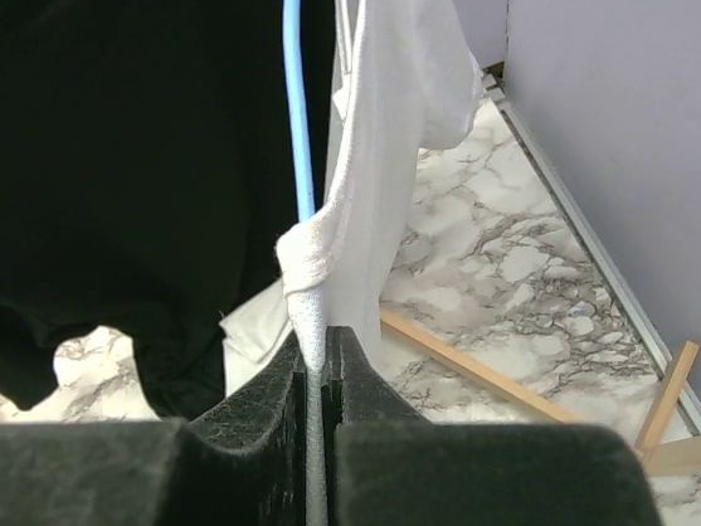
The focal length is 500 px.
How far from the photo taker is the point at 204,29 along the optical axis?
33.6 cm

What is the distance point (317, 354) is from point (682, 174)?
0.461 meters

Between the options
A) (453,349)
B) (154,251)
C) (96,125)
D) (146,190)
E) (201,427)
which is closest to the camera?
(201,427)

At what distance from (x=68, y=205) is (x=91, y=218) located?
0.076 feet

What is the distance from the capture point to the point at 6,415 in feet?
2.101

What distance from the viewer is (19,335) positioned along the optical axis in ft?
1.417

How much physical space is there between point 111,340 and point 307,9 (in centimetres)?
50.5

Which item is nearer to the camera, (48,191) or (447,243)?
(48,191)

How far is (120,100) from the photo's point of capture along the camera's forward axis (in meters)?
0.336

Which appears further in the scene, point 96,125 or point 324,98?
point 324,98

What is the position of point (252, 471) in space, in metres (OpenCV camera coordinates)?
(-0.009, 0.019, 0.045)

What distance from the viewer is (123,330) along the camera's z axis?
53.5cm

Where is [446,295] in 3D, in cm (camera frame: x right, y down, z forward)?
(11.4, 3.9, 59.4)

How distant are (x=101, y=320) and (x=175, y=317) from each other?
3.39 inches

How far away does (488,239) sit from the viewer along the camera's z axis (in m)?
0.615

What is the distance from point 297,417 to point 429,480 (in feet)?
0.171

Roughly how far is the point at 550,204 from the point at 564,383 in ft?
0.729

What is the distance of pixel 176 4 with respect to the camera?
0.315 m

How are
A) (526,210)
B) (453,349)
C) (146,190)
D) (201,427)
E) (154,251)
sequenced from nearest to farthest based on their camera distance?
1. (201,427)
2. (146,190)
3. (154,251)
4. (453,349)
5. (526,210)

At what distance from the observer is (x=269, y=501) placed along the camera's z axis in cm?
5.2

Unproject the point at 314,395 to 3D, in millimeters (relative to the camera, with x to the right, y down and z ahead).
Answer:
(-8, 28, 105)

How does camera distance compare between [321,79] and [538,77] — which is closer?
[321,79]

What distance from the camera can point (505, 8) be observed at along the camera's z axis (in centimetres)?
66.4
